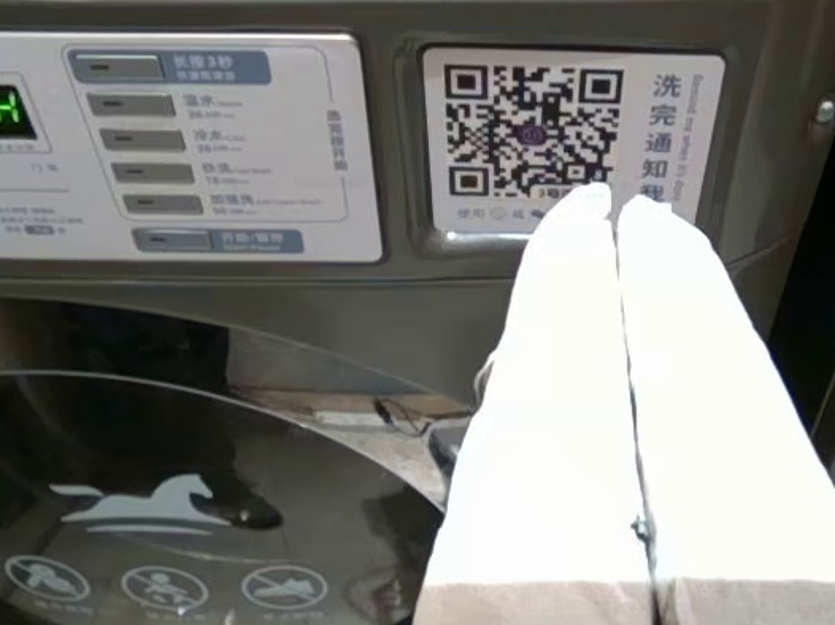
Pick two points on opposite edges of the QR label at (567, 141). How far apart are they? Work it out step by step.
Real size: about 9.9 cm
Edge pixels: (429, 141), (711, 141)
Apparent size = 711 - 429 = 282 px
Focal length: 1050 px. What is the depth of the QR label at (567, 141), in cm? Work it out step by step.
Depth = focal length * real size / apparent size = 1050 * 9.9 / 282 = 36.9 cm
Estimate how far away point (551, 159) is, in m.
0.372
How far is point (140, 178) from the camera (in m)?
0.369
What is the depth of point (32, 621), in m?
0.698
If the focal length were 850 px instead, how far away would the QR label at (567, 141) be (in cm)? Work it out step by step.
Depth = focal length * real size / apparent size = 850 * 9.9 / 282 = 29.8 cm
